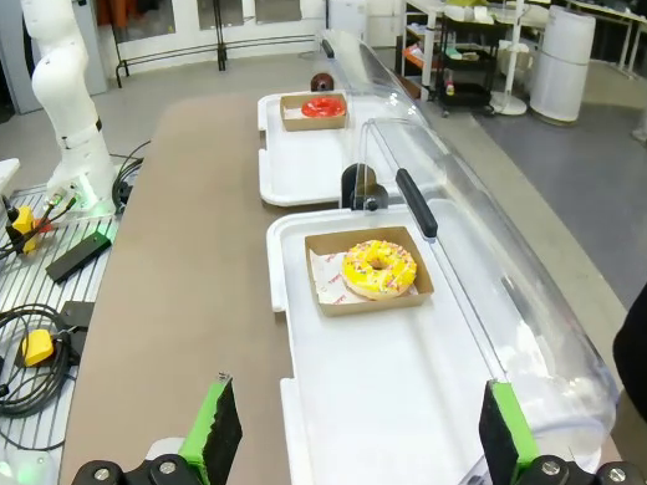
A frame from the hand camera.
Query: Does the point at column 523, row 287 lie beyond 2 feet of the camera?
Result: no
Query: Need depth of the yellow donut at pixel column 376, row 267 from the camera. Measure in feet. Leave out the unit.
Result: 1.9
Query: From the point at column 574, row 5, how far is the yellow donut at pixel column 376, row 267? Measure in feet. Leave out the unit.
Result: 16.4
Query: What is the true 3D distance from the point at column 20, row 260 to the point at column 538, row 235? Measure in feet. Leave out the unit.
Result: 6.8
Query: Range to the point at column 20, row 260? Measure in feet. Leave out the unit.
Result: 2.8
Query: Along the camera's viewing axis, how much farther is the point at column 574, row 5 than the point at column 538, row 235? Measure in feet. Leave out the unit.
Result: 6.1
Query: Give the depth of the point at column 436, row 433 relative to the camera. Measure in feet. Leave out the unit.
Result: 1.4
